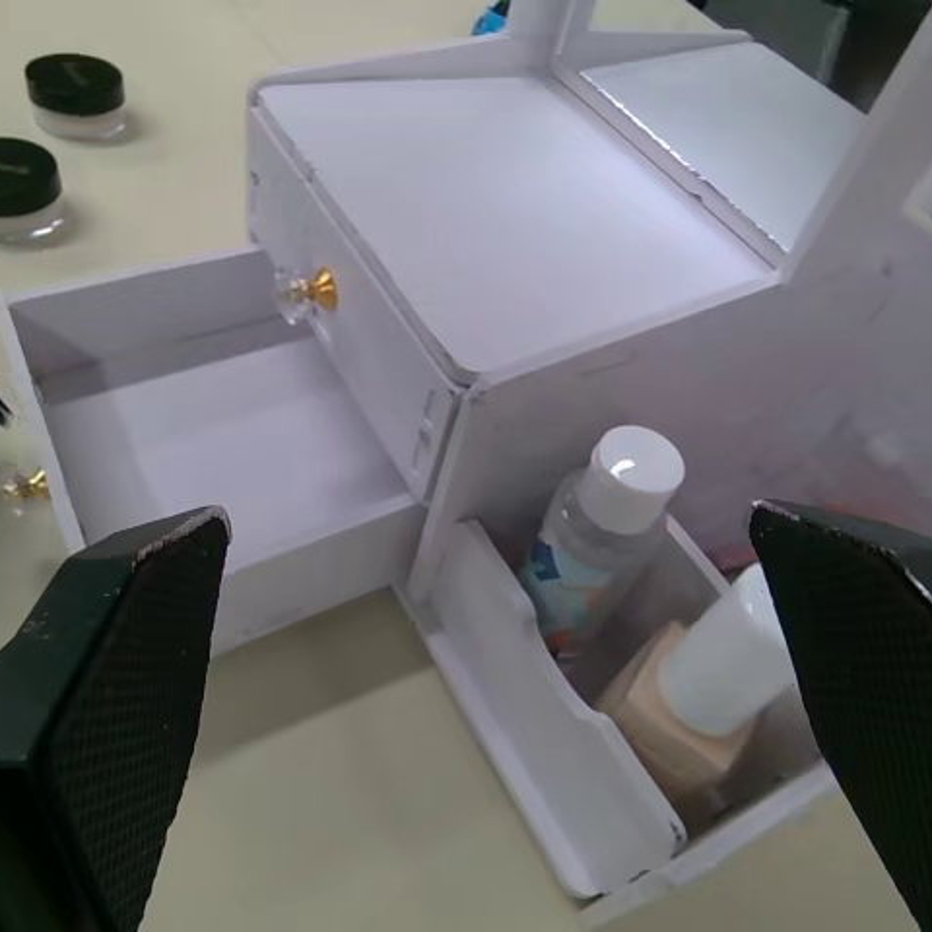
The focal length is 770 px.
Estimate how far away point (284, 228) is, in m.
0.268
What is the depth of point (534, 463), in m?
0.228
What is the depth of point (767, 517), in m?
0.101
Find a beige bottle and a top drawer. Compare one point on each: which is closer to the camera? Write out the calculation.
Beige bottle: at (686, 703), depth ≈ 19.0 cm
Top drawer: at (402, 393), depth ≈ 22.0 cm
Depths: 19.0 < 22.0
Answer: beige bottle
